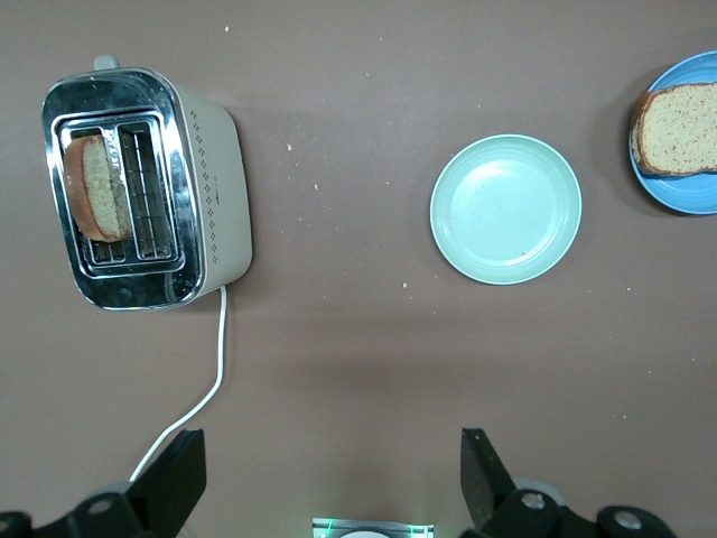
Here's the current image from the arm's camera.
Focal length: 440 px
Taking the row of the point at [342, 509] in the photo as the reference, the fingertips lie above it.
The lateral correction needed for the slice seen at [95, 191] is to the left.
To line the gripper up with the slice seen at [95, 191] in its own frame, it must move 0.12 m up.
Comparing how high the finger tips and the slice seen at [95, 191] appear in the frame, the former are lower.
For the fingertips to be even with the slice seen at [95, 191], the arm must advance 0.26 m.
